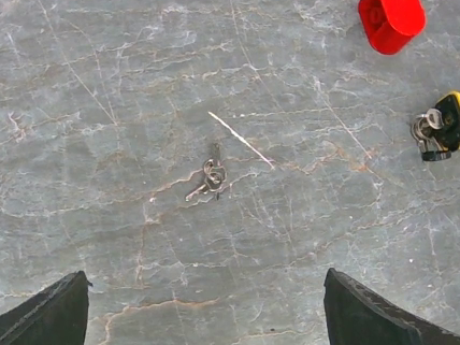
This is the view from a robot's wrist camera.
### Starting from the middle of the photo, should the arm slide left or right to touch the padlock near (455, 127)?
right

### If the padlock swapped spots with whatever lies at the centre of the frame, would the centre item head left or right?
right

